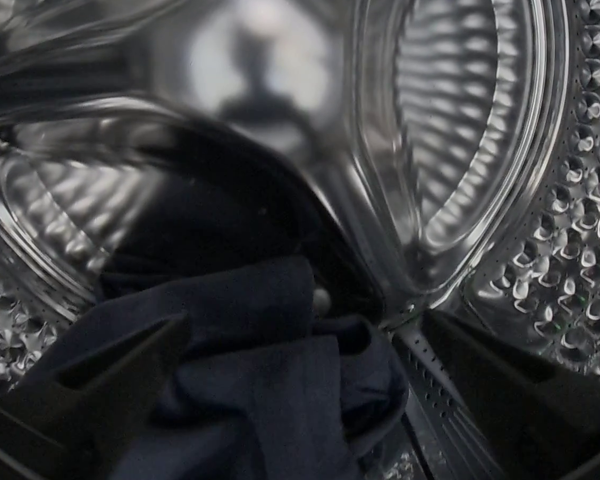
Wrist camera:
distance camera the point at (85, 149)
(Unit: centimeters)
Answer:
Looking through the camera, the point at (85, 149) is about 13.4 cm away.
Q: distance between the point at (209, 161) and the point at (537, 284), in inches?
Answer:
The vector from the point at (209, 161) to the point at (537, 284) has a length of 10.6 in.
